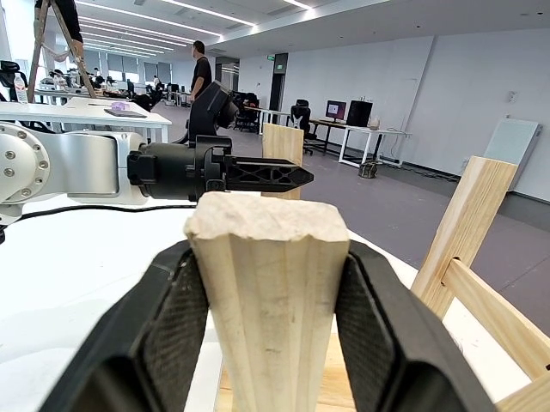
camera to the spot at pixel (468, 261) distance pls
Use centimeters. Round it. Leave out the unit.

22

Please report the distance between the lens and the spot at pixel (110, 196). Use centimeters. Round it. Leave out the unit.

22

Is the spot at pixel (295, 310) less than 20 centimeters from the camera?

Yes.

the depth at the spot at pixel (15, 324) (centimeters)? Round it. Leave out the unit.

26

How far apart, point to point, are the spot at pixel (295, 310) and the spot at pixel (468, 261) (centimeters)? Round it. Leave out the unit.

21

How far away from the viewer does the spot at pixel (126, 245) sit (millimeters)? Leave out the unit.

416

